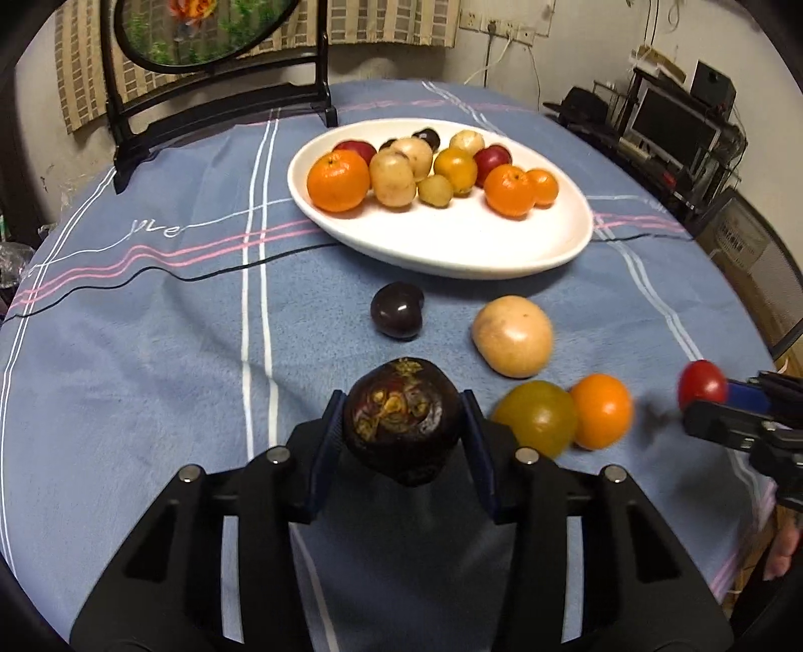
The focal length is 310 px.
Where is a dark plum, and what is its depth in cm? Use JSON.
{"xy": [397, 317], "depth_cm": 16.0}
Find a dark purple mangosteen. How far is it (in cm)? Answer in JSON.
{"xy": [402, 422], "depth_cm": 10.1}
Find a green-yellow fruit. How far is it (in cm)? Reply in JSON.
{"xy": [536, 418], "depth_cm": 11.2}
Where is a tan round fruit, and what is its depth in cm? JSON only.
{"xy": [513, 335], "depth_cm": 14.4}
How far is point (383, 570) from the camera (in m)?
0.10
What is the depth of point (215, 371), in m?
0.14
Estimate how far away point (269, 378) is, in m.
0.15
